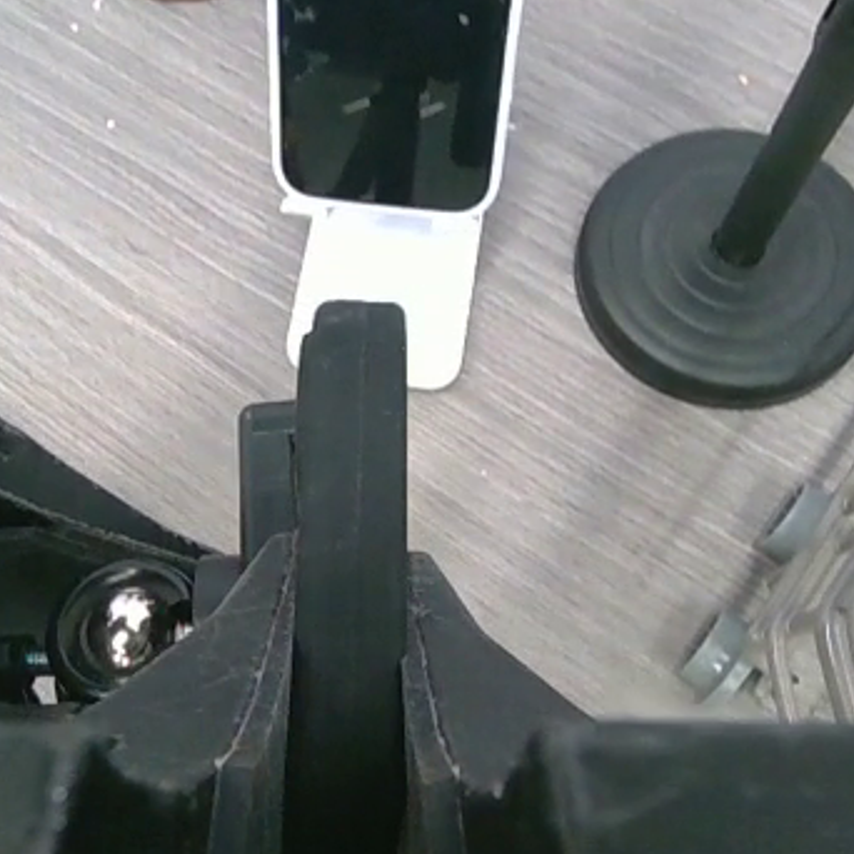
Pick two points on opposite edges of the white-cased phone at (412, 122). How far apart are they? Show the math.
True size ≈ 7.6 cm
Endpoints: (268, 122), (508, 122)
Size in the image = 508 - 268 = 240 px
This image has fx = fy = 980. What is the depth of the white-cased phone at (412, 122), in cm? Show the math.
Distance from the camera = focal length · true size / size in the image = 980 · 7.6 / 240 = 31.0 cm
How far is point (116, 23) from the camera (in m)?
0.427
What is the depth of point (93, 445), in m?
0.368
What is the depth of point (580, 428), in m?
0.357
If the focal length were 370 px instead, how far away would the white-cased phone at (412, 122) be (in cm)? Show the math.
Distance from the camera = focal length · true size / size in the image = 370 · 7.6 / 240 = 11.7 cm
